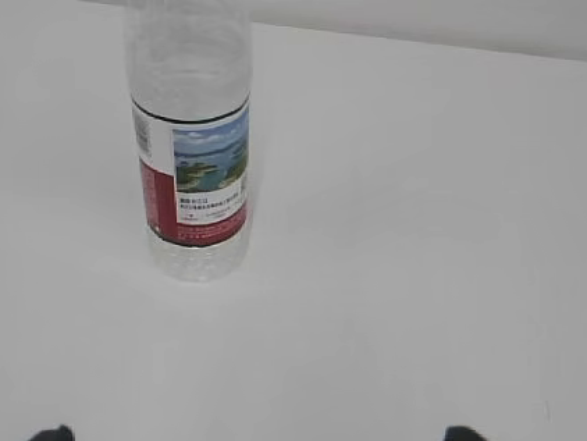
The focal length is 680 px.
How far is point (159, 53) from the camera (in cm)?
31.9
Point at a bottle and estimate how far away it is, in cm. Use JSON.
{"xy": [189, 70], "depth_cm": 32.3}
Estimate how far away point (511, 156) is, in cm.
52.5
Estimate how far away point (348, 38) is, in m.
0.614
